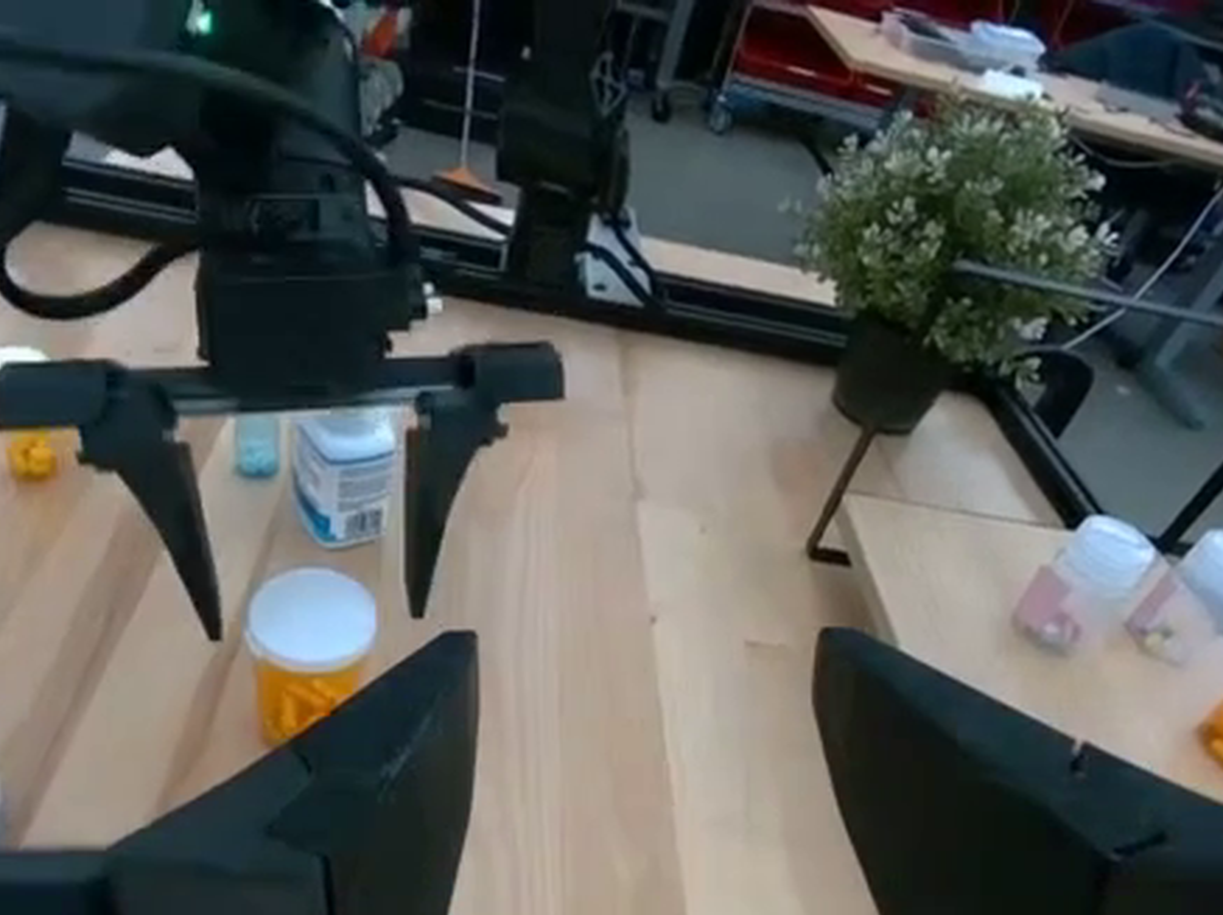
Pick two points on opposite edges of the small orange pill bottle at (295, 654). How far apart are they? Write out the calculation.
Actual span ≈ 4.1 cm
Endpoints: (254, 661), (373, 643)
Apparent span = √((373 − 254)² + (661 − 643)²) = 120 px
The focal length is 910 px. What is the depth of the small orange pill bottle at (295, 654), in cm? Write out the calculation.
Depth = focal length × actual span ÷ apparent span = 910 × 4.1 ÷ 120 = 31.1 cm
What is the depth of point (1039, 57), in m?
2.403
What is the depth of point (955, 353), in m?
0.541
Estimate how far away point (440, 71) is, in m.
3.138
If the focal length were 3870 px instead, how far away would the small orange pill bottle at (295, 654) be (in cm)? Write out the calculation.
Depth = focal length × actual span ÷ apparent span = 3870 × 4.1 ÷ 120 = 132.2 cm
